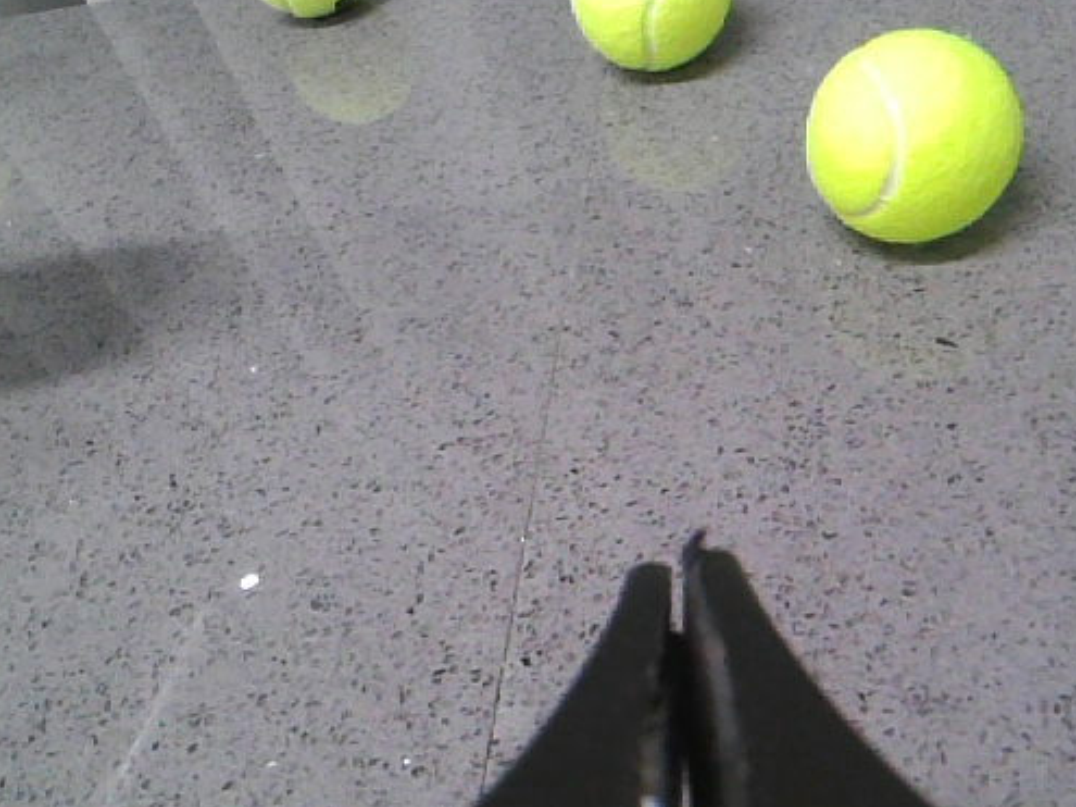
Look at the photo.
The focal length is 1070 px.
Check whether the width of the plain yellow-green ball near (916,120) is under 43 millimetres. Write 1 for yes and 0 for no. 0
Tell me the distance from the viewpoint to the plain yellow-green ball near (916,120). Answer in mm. 317 millimetres
